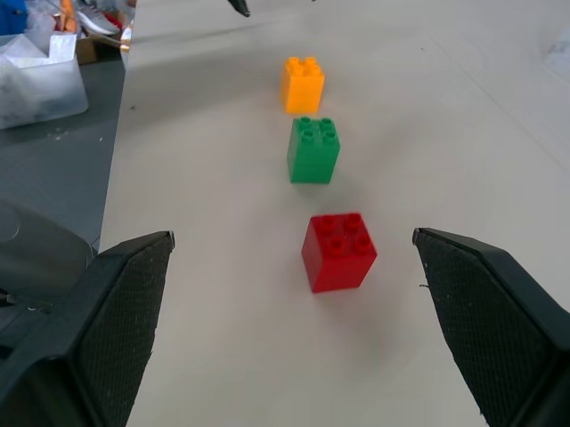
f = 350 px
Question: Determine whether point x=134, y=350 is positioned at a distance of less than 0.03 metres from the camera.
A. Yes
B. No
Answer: B

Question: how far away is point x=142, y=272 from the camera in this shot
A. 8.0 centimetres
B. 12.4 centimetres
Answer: A

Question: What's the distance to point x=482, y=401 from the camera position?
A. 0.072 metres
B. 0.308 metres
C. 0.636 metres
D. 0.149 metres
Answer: A

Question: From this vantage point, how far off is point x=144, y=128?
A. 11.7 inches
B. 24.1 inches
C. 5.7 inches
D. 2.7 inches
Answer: A

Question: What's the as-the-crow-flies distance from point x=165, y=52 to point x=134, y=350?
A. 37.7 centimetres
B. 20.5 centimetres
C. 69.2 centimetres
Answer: A

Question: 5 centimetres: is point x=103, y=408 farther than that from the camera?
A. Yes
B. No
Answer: A

